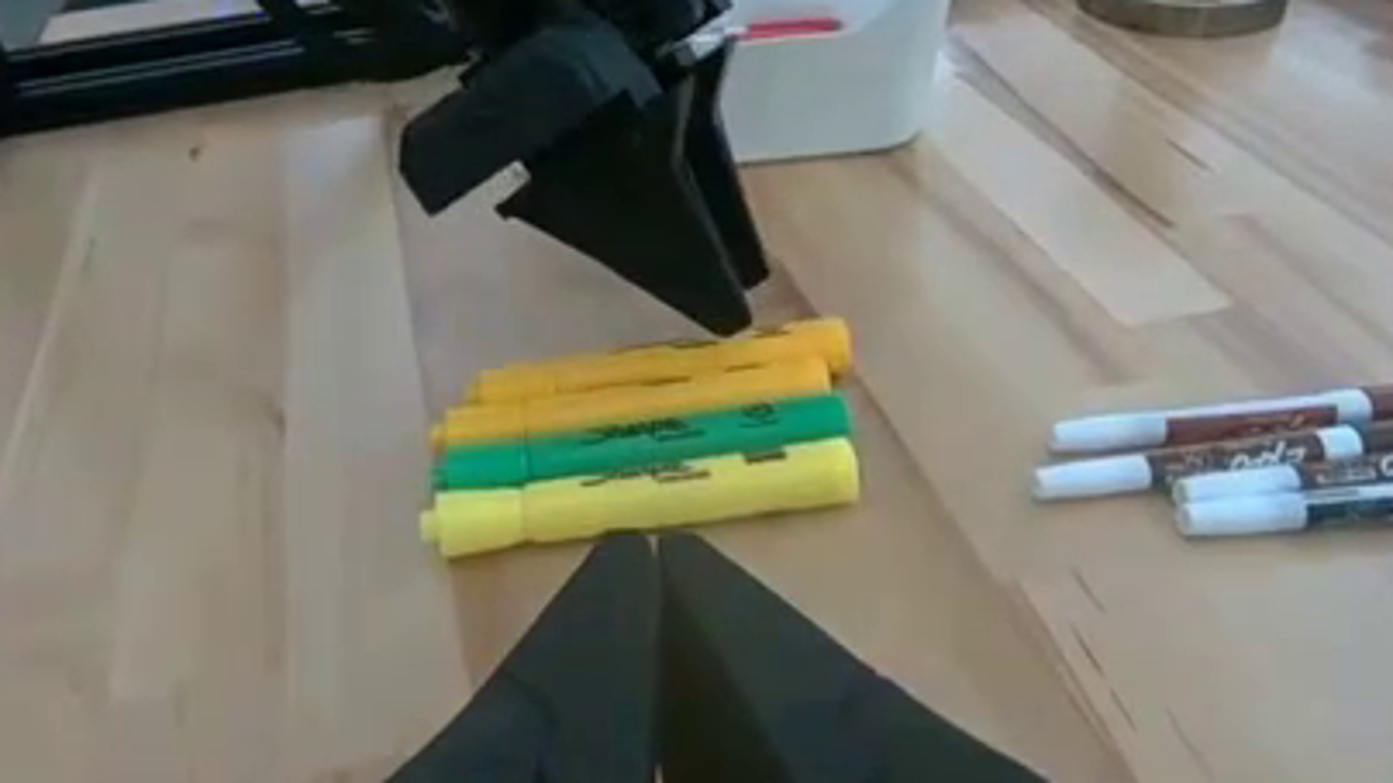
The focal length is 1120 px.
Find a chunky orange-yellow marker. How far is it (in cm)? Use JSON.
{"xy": [753, 384], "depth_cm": 33.2}
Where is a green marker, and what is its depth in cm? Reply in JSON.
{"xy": [484, 467], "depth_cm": 31.6}
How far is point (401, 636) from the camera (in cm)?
29.2
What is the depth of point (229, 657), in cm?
29.1
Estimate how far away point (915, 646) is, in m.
0.275
